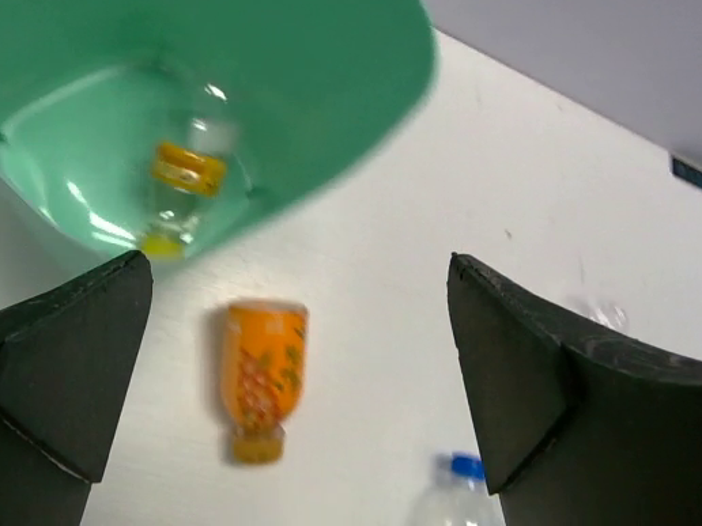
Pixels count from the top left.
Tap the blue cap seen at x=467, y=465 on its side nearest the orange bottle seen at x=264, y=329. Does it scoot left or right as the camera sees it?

right

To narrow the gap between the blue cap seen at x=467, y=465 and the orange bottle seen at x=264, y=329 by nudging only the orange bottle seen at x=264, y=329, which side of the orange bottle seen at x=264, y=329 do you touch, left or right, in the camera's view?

left

